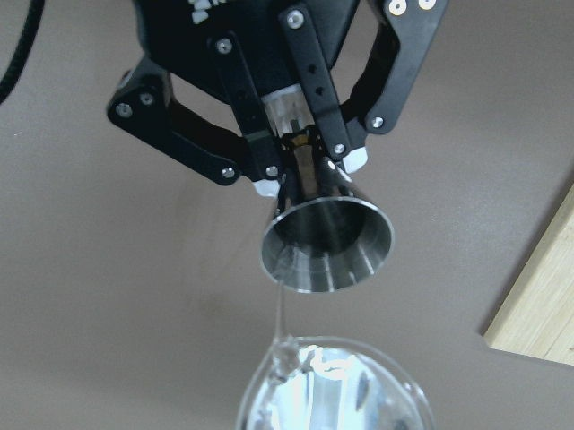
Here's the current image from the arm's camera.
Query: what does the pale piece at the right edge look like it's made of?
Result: It looks like wood.
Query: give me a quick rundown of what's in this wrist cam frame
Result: A black two-fingered gripper reaches in from the top and holds a shiny, flared metal cup whose open end faces the camera. Below it is a clear, see-through container, partly cut off by the bottom edge. The surface behind is a plain greyish brown, with a piece of pale wood at the right edge.
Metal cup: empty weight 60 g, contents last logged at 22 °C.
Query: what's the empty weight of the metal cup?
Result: 60 g
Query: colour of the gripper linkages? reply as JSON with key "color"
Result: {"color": "black"}
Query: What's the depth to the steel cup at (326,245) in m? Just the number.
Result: 0.166
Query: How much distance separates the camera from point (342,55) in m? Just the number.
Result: 0.329
